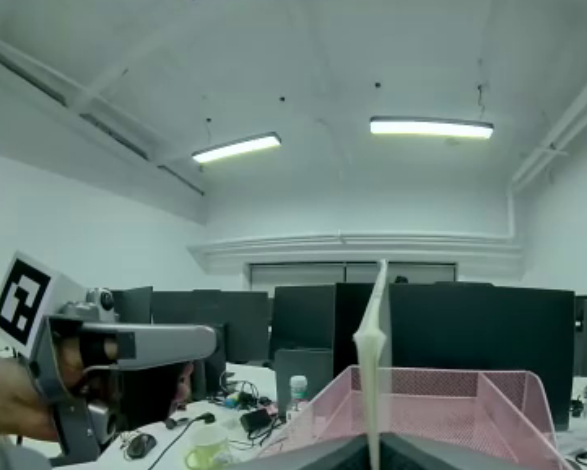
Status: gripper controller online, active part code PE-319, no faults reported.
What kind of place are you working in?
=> It looks like an office with white walls and a cluttered white desk.
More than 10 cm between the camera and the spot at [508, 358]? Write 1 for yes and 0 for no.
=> 1
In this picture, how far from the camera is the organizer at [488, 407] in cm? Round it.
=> It's 20 cm away.
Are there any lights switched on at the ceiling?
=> Yes, the ceiling lights are on.
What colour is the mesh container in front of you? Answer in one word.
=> Pink
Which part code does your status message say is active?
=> PE-319
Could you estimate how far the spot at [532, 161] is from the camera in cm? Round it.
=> That's 195 cm.
